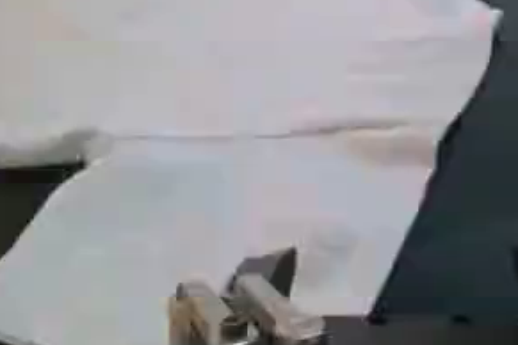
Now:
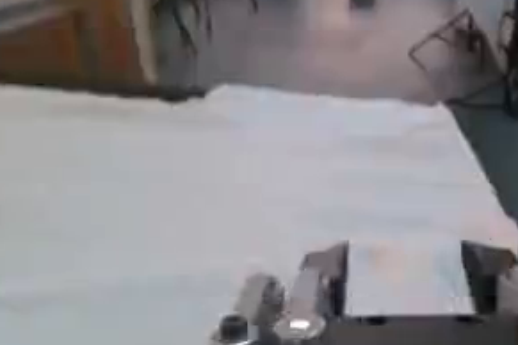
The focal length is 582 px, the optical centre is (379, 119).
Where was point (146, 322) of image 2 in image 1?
[280, 22]
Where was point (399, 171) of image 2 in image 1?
out of view
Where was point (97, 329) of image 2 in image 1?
[255, 28]
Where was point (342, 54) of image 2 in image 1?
out of view
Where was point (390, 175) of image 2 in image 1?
out of view
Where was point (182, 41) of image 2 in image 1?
out of view
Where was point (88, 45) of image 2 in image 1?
out of view
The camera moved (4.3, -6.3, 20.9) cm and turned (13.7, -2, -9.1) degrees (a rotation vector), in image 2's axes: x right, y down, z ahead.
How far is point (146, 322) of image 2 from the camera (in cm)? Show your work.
Match in image 1: (280, 22)
Lens distortion: small
Without the rotation = (280, 22) rotated by (-13.7, 2, 9.1) degrees = (307, 149)
Parallax in y = 149 − 322 = -173 px
Pixels from centre = 149 − 119 = 30 px
Depth = (focal length × move down − pixels from centre × move ahead) ÷ parallax = (582 × (-6.3) − 30 × 20.9) ÷ (-173) = (-3666.6 − 627) ÷ (-173) = -4293.6 ÷ (-173) = 24.8 cm
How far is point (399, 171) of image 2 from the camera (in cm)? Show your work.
Match in image 1: out of view, so can't triangulate
Depth ≈ 37.0 cm
